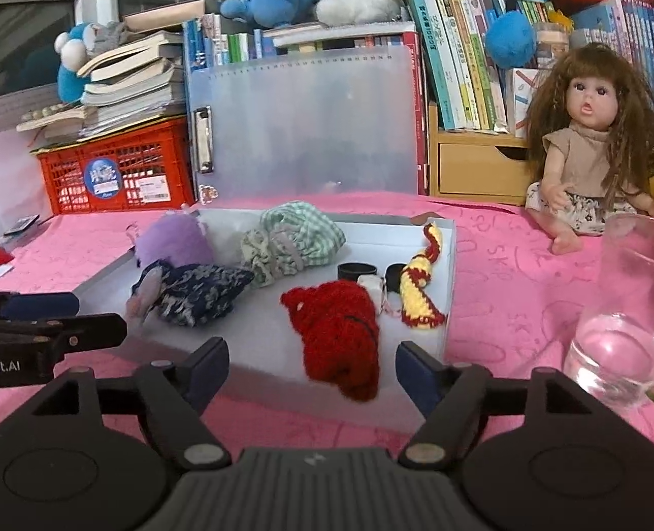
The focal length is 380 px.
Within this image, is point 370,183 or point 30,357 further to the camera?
point 370,183

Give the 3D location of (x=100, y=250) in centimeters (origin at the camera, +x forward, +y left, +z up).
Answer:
(45.2, 30.9, 2.0)

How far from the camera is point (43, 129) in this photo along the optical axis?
0.589 meters

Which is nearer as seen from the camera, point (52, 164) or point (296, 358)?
point (296, 358)

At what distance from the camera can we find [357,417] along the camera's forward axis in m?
0.188

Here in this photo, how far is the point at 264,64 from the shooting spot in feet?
1.575

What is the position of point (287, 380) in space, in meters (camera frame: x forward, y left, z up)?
(0.189, 0.020, -0.060)

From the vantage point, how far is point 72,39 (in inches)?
20.62

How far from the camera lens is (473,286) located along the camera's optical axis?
1.013ft

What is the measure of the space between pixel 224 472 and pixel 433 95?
55.0 cm

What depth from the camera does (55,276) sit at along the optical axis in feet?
1.273

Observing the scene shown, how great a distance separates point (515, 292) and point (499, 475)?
276 mm

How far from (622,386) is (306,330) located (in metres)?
0.194

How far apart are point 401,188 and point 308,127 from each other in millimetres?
153

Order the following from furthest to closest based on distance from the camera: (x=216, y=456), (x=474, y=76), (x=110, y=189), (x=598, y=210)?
(x=110, y=189), (x=474, y=76), (x=598, y=210), (x=216, y=456)

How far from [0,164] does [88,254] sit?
0.366 m

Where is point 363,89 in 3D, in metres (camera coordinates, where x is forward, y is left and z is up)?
(0.466, -0.050, 0.235)

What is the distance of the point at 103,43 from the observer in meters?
0.490

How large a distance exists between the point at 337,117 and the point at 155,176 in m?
0.312

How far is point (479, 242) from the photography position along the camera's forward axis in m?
0.373

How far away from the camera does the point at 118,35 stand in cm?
48.0

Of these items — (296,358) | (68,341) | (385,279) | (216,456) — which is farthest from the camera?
(385,279)

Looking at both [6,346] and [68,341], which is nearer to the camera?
[6,346]
